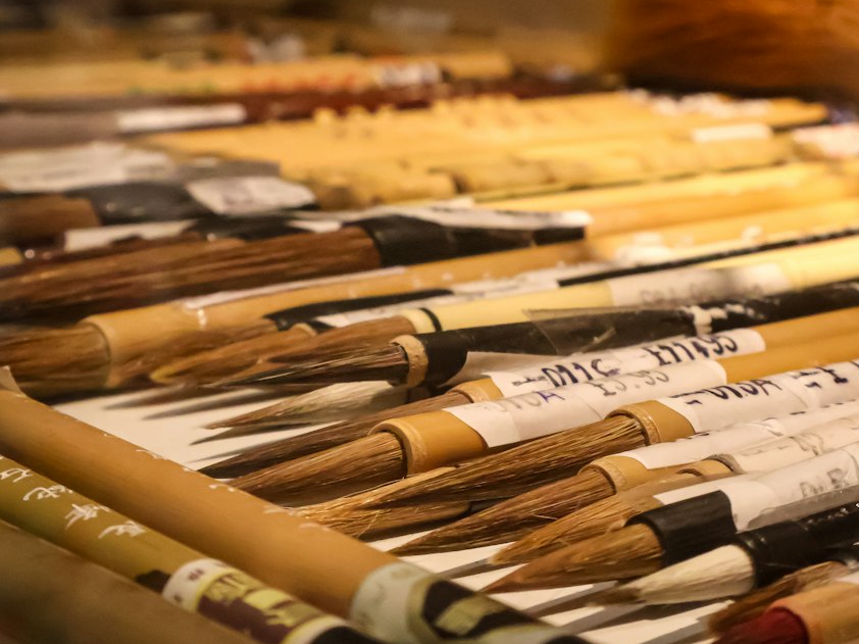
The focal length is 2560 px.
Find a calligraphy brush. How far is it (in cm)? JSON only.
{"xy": [656, 481], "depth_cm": 54.5}
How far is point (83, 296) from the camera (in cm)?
71.7
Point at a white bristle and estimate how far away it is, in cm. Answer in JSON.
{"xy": [699, 579], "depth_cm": 50.6}
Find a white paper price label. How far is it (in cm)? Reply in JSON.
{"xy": [572, 404], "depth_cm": 60.3}
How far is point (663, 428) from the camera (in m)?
0.588
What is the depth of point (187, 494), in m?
0.539
